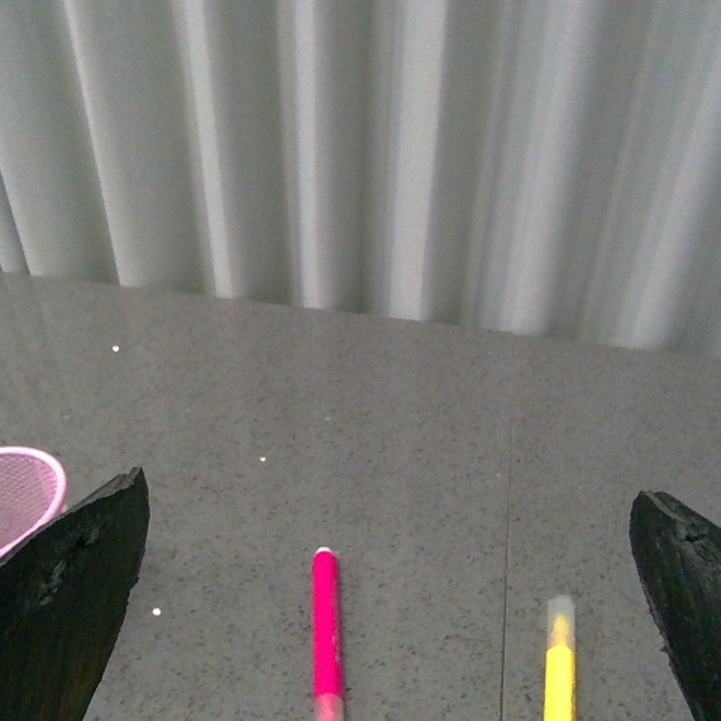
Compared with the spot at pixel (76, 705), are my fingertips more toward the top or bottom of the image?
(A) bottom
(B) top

B

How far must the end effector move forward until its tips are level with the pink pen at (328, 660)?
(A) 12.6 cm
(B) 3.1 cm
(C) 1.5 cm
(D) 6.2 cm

A

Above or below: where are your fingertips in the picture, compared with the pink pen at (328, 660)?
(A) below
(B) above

B

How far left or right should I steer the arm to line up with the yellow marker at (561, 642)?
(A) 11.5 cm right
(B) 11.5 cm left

A

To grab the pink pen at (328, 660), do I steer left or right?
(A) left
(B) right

A

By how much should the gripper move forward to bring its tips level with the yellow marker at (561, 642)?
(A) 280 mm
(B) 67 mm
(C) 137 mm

C

